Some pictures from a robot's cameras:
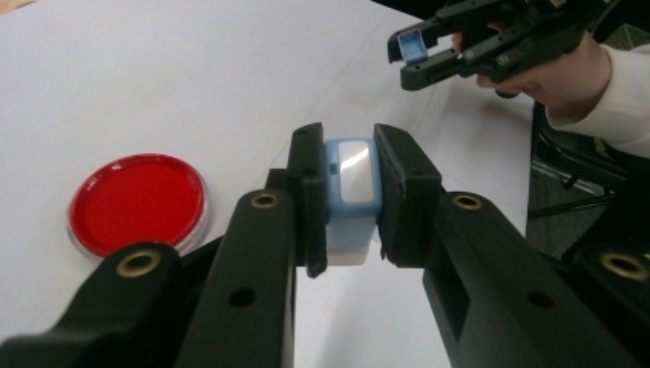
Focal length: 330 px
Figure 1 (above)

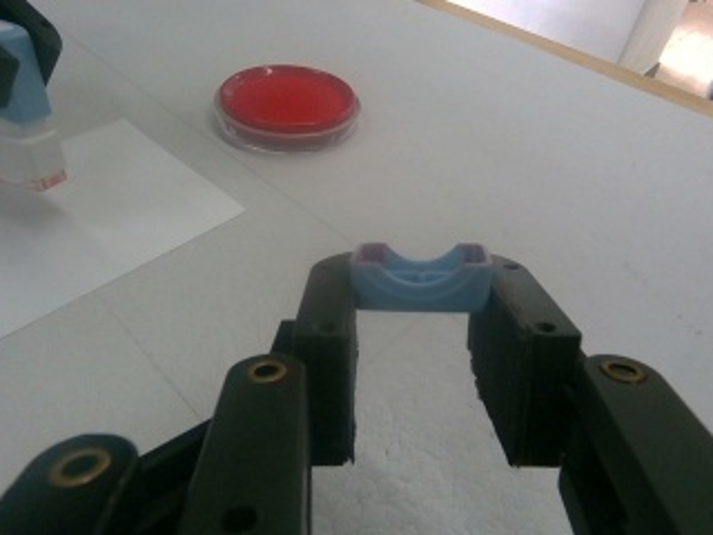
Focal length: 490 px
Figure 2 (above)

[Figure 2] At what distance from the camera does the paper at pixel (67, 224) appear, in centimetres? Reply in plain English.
The range from the camera to the paper at pixel (67, 224) is 20.3 centimeters.
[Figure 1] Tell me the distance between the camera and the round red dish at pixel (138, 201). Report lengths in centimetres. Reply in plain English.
From where the picture was taken, the round red dish at pixel (138, 201) is about 20.7 centimeters away.
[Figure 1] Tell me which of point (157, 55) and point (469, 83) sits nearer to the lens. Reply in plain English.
Between point (469, 83) and point (157, 55), the nearer to the camera turns out to be point (157, 55).
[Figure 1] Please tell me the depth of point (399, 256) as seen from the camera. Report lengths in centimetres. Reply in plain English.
The scene depth at point (399, 256) is 8.8 centimeters.
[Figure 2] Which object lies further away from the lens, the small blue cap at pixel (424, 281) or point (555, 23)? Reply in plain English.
Of the two, the small blue cap at pixel (424, 281) and point (555, 23), the farther is point (555, 23).
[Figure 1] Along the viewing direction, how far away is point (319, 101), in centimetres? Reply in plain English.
Relative to the camera, point (319, 101) sits at a depth of 30.8 centimeters.
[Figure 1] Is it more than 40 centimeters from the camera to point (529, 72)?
no
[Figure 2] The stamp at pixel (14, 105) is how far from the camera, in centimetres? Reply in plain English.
From where the picture was taken, the stamp at pixel (14, 105) is about 16.8 centimeters away.
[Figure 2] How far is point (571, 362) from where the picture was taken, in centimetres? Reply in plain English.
Point (571, 362) appears at a camera distance of 6.6 centimeters.
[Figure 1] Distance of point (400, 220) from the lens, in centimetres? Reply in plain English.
Looking through the camera, point (400, 220) is about 8.3 centimeters away.
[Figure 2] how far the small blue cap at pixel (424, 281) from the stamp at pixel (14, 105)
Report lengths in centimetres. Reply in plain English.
The vector from the small blue cap at pixel (424, 281) to the stamp at pixel (14, 105) has a length of 16.5 centimeters.
